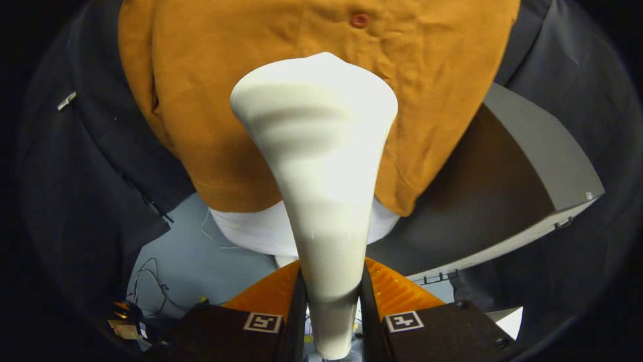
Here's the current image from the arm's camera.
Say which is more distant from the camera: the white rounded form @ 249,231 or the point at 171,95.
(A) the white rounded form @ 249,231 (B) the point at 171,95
(A) the white rounded form @ 249,231
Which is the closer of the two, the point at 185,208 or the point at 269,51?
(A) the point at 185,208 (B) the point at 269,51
(B) the point at 269,51
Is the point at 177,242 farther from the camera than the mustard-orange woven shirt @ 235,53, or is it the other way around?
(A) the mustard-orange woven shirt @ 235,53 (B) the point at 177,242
(B) the point at 177,242
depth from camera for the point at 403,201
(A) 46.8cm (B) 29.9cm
(B) 29.9cm
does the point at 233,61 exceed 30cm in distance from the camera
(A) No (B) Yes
(A) No
